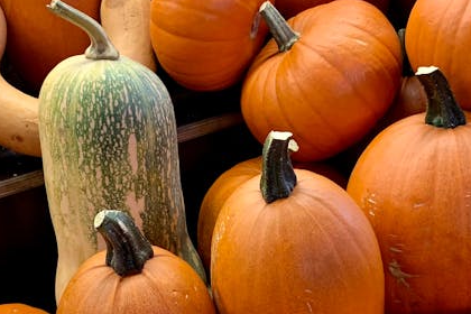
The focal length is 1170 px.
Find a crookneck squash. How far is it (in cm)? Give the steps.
Location: (109, 151)
Opposite edges: (86, 15), (104, 246)
Size in pixels = √((104 − 86)² + (246 − 15)²) = 232 px
Actual size ≈ 21.7 cm
Distance = focal length × actual size / size in pixels = 1170 × 21.7 / 232 = 109.4 cm
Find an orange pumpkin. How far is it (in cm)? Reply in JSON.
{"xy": [294, 282], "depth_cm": 97.0}
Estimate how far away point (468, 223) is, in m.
1.05
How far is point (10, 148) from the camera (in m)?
1.24
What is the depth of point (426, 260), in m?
1.07
